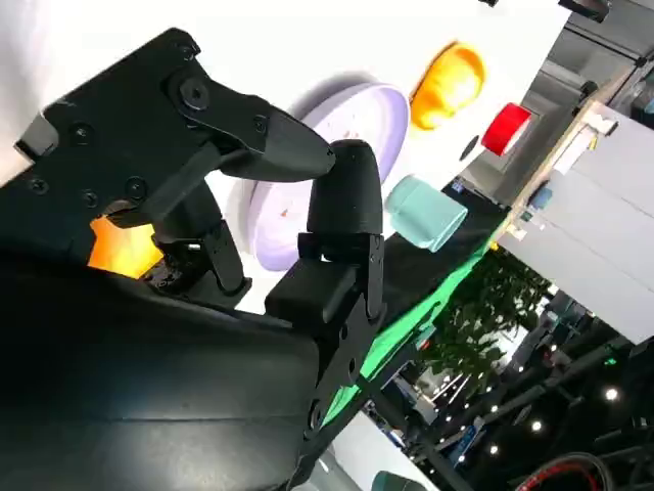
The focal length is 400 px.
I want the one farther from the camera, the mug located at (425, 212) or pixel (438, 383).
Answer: Pixel (438, 383)
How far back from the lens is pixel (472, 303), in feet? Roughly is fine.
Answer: Approx. 13 ft
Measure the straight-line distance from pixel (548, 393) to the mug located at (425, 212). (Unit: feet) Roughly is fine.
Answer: Approx. 15 ft
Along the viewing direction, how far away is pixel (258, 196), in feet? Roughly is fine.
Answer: Approx. 1 ft
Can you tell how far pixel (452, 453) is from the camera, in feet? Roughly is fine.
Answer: Approx. 15 ft
